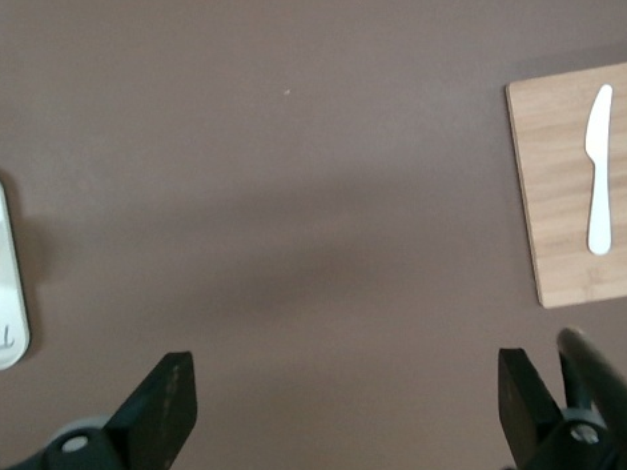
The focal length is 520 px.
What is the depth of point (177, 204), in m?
0.554
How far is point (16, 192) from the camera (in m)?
0.557
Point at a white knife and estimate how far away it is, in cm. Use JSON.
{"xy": [599, 115], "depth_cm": 52.7}
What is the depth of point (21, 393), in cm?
56.6
